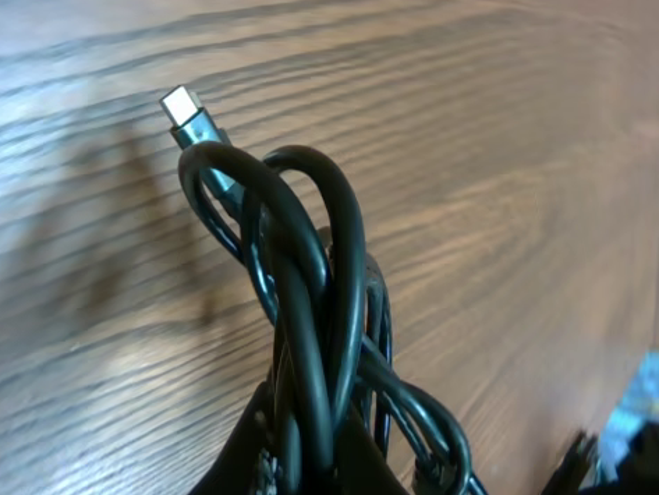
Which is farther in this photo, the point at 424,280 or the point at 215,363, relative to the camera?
the point at 424,280

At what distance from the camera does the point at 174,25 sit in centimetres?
15.7

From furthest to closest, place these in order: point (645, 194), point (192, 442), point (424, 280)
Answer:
point (645, 194)
point (424, 280)
point (192, 442)

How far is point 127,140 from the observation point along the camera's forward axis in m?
0.150

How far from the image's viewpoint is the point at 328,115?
214 mm

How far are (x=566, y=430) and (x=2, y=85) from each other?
62.5 centimetres

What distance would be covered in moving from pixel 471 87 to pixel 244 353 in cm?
23.0

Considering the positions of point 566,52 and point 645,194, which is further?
point 645,194

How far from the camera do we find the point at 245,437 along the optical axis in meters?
0.069

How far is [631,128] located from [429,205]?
0.476 m

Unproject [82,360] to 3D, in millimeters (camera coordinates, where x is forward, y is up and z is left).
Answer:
(147, -38, 82)

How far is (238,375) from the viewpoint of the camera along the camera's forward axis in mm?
194

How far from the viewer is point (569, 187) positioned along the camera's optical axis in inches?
18.16

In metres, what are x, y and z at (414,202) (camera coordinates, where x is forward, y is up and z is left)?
(0.273, 0.027, -0.050)

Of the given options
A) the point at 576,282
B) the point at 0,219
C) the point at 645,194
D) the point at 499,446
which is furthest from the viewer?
the point at 645,194

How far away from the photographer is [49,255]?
0.449 feet

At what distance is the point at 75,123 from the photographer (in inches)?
5.43

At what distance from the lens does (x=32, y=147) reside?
0.130 metres

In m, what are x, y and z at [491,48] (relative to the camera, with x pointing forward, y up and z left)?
(0.318, 0.139, -0.112)

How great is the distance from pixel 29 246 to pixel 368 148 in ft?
0.528

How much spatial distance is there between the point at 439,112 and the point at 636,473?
0.206 m

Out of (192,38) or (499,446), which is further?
(499,446)

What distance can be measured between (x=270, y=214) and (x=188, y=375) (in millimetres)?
116
